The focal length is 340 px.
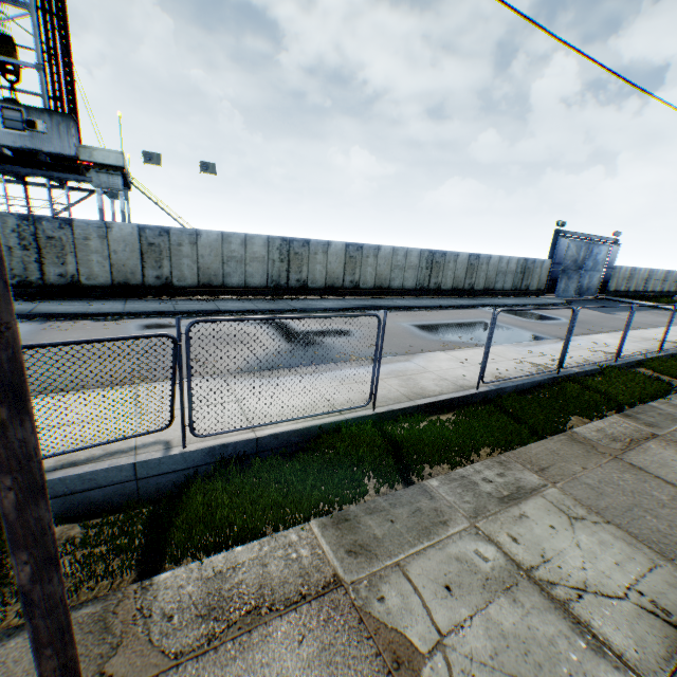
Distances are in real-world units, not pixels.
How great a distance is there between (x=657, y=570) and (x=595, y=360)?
10.6 meters

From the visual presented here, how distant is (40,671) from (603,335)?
21487 mm

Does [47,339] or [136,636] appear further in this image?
[47,339]

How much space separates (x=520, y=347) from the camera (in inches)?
533

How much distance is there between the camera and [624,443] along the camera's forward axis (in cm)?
693

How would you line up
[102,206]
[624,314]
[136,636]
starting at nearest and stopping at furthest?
[136,636], [102,206], [624,314]

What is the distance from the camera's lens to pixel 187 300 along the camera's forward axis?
656 inches

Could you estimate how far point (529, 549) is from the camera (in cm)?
422

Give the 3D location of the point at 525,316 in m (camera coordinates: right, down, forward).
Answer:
(11.98, -1.39, 21.72)

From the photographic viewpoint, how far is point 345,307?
18.6 meters

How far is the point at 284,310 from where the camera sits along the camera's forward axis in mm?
16922

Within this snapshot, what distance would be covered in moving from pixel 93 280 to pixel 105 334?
5733 mm

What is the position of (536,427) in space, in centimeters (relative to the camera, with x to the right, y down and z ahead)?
(430, 194, 734)

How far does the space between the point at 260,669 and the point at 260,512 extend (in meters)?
1.94

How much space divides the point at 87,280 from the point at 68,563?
49.2 ft

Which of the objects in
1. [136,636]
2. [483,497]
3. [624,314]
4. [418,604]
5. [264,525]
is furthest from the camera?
[624,314]

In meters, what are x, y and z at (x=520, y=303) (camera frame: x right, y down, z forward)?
(14.24, -2.77, 26.42)

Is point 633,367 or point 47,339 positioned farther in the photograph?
point 633,367

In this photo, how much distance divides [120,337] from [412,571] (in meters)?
4.55

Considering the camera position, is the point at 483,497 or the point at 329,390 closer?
the point at 483,497

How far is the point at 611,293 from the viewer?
39062mm

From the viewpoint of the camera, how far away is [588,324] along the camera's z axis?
21.1 m

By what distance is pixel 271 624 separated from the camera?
3.16 meters
